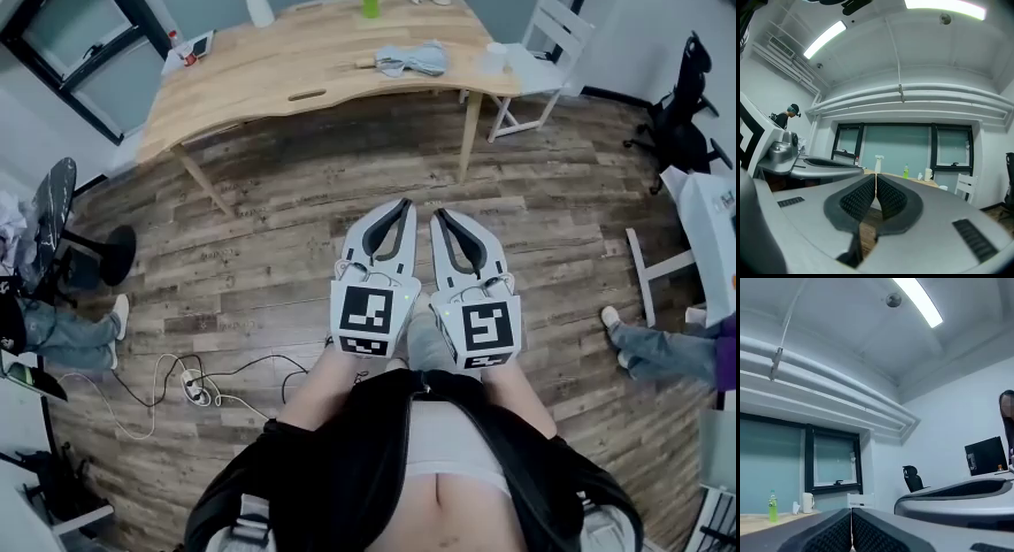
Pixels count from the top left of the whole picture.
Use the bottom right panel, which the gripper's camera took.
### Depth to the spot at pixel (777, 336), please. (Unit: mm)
Around 1389 mm.

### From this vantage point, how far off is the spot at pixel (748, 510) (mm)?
Around 726 mm.

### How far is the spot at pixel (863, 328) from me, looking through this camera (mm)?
Around 2122 mm.

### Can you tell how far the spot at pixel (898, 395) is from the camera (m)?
Around 3.184 m.

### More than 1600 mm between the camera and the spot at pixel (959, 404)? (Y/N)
Y.

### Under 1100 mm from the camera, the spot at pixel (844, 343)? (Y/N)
N.

